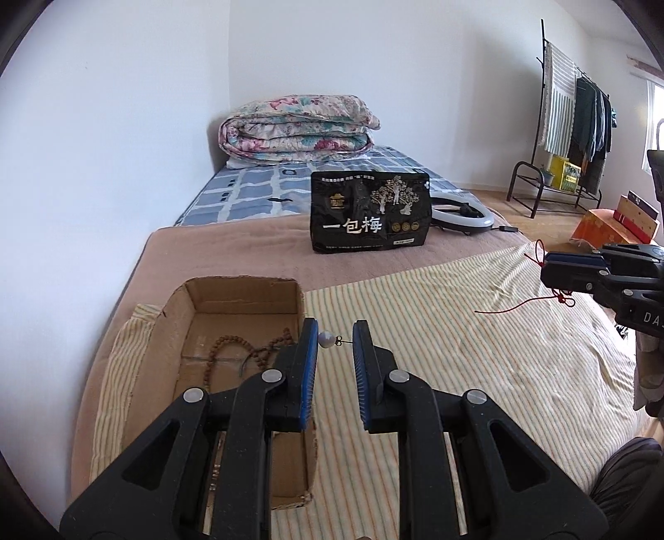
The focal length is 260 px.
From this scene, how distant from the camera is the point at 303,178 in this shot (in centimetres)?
89.2

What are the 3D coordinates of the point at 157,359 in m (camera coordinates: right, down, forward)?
(-0.196, 0.109, 0.220)

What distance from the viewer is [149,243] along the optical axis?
1.550 ft

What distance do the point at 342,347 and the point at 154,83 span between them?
75.1 cm

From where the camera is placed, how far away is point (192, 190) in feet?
2.585

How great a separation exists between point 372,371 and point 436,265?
0.420 metres

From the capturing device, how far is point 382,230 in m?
0.475

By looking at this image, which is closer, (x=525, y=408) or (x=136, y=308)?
(x=525, y=408)

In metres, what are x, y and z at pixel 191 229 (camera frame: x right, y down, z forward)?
(-0.336, -0.079, 0.538)

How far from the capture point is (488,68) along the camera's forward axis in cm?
127.2

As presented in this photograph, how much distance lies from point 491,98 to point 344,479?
7.607ft

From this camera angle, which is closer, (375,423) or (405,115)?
(375,423)

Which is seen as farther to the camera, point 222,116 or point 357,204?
point 222,116

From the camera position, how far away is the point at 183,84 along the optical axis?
59.3cm

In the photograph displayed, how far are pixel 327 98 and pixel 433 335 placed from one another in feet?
3.557

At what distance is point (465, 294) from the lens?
1.257 feet

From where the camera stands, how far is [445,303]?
0.372 metres

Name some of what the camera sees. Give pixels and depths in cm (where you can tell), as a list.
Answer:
- cardboard box (245,287): 31.7 cm
- striped cloth (457,332): 32.3 cm
- clothes rack (573,125)
- black snack bag (367,212): 46.5 cm
- pearl earring (327,339): 11.8 cm
- folded floral quilt (297,129): 103.0 cm
